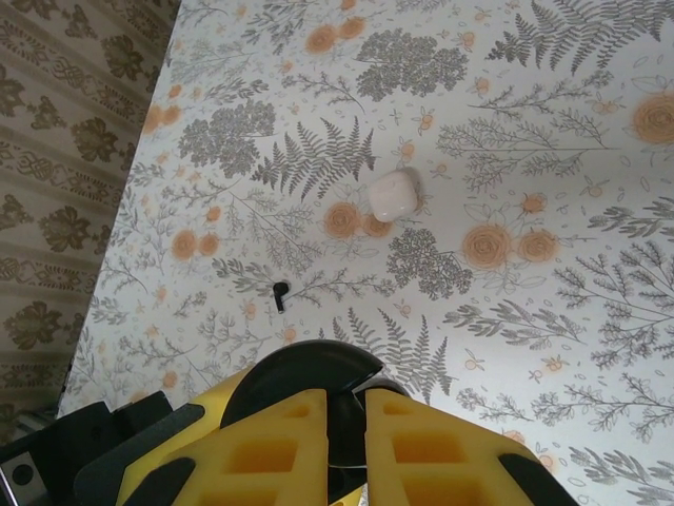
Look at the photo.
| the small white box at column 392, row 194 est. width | 44mm |
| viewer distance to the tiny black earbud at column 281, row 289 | 436mm |
